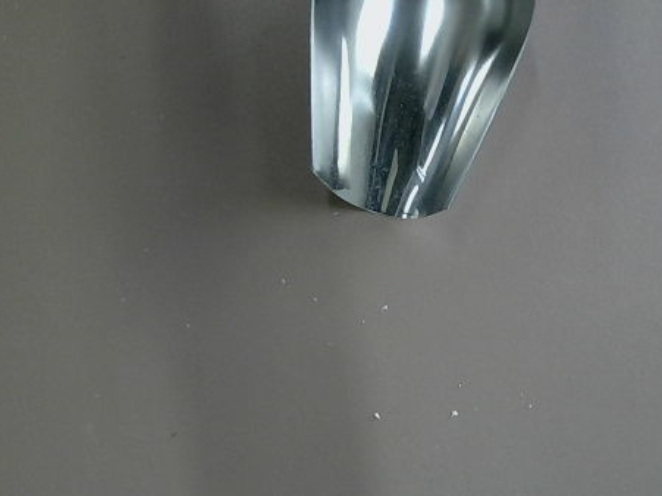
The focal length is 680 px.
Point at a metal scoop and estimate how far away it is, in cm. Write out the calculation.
Location: (417, 68)
Edge pixels: (310, 63), (517, 63)
Size in the image = 517 - 310 = 207 px
Physical size ≈ 9.2 cm
Distance from the camera = focal length × physical size / size in the image = 680 × 9.2 / 207 = 30.2 cm
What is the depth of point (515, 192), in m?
0.337
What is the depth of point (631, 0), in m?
0.329
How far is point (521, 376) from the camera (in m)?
0.342
